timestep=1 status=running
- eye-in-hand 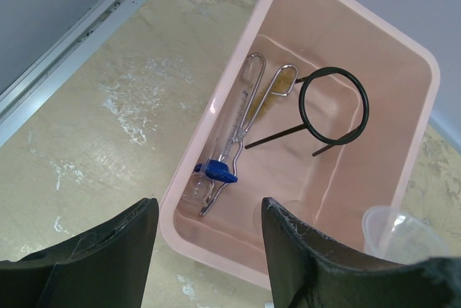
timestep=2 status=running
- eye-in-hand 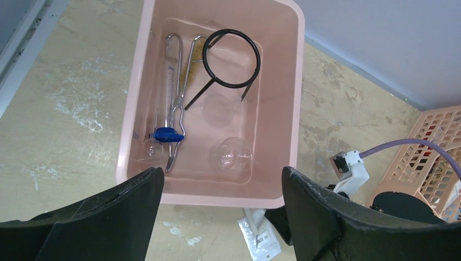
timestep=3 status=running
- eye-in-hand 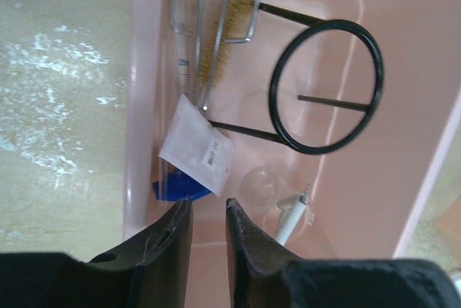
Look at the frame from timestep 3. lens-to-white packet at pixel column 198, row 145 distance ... 23.9 centimeters
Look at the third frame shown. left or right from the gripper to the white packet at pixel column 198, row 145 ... Left
